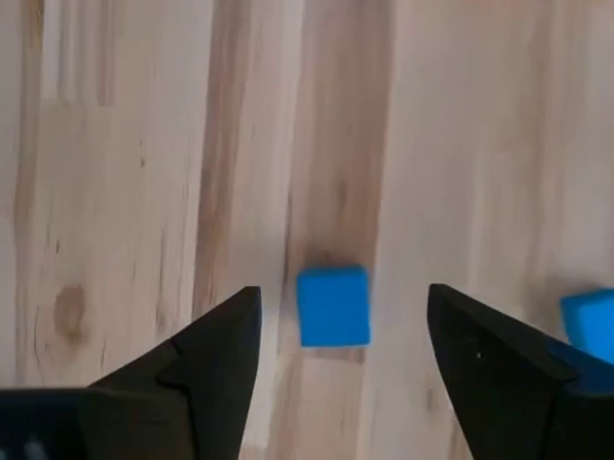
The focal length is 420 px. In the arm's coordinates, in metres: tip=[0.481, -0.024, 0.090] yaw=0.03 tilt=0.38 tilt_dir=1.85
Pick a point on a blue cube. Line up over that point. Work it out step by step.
Blue cube: pixel (334, 307)
Where the gripper would land: (351, 276)
Error right in the picture: about -0.007 m
Error up in the picture: about -0.013 m
Picture right, in the arm's axes = (cos(yaw), sin(yaw)) = (cos(0.03), sin(0.03)) = (1.000, 0.030)
Picture up, in the arm's axes = (-sin(yaw), cos(yaw)) = (-0.030, 1.000)
Move = error right * picture right + error up * picture up = -0.007 * (1.000, 0.030) + (-0.013) * (-0.030, 1.000) = (-0.007, -0.013) m
Goal = tip + move = (0.481, -0.024) + (-0.007, -0.013) = (0.474, -0.037) m
Length of the move = sqrt((-0.007)^2 + (-0.013)^2) = 0.015 m
Already lined up (within 0.02 m)? 0.015 < 0.02, so yes
